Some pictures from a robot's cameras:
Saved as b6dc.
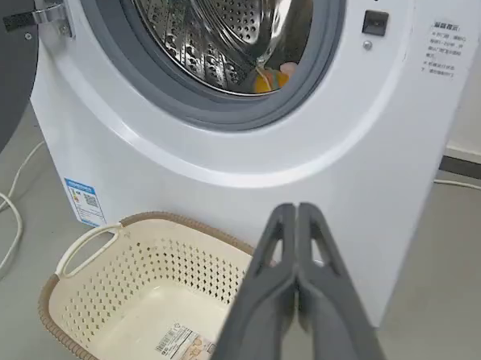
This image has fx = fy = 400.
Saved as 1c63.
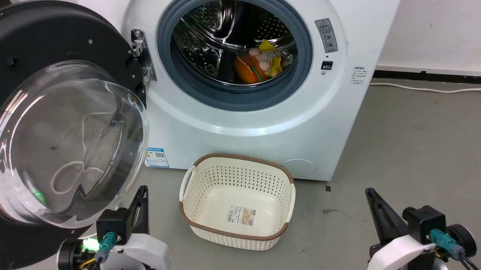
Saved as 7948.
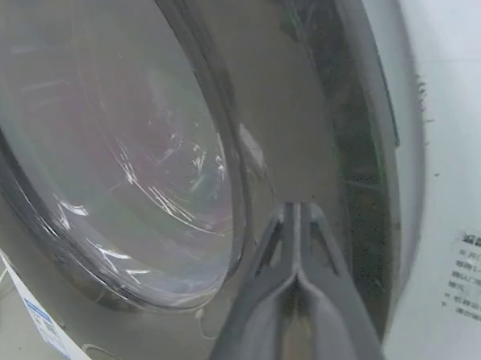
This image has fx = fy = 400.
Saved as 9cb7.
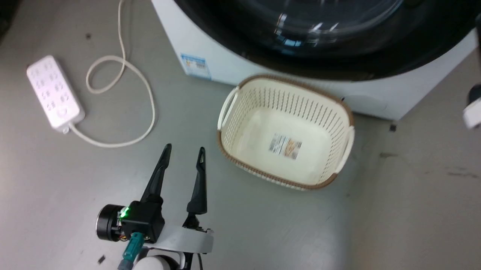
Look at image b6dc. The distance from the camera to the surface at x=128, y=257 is 26.0 inches.
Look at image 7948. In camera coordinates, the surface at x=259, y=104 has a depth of 5.8 inches.
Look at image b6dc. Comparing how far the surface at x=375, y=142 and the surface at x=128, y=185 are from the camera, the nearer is the surface at x=375, y=142.
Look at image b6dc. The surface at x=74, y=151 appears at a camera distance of 27.1 inches.
